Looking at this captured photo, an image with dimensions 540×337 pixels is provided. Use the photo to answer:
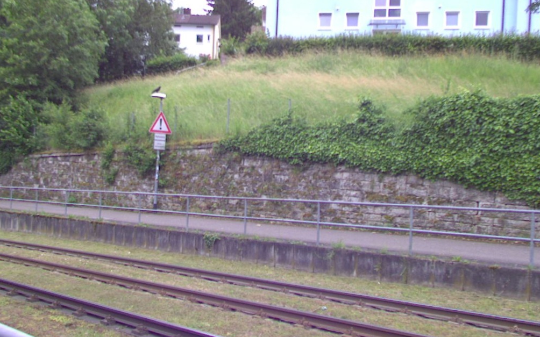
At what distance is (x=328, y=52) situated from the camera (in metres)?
28.0

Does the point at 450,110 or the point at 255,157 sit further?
the point at 255,157

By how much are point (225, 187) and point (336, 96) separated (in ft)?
15.3

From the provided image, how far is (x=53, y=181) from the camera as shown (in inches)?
915

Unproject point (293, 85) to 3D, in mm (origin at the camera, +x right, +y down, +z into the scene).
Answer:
(902, -3118, 20655)

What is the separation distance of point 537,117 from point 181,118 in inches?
502

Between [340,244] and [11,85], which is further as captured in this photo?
[11,85]

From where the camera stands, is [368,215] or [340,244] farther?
[368,215]

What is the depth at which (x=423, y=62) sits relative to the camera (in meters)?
24.3

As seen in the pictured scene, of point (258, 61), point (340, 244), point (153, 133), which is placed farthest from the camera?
point (258, 61)

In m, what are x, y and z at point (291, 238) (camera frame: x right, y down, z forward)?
(0.50, 1.58, 12.57)

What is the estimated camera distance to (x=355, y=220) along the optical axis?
13620 mm

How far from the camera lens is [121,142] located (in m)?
20.5

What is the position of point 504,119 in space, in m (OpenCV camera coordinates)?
(4.93, -1.02, 11.54)

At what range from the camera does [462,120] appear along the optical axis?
1208 cm

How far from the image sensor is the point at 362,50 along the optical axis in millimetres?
31390

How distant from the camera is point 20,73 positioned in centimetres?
2626

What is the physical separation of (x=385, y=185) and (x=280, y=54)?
21.8 metres

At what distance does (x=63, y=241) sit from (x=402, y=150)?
35.9 feet

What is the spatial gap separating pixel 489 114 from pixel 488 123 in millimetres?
191

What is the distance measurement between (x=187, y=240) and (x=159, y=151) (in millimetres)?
5878

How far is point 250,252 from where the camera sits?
39.1ft

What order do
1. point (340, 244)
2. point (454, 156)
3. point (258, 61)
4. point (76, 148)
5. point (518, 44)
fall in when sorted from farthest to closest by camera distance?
point (258, 61)
point (518, 44)
point (76, 148)
point (454, 156)
point (340, 244)
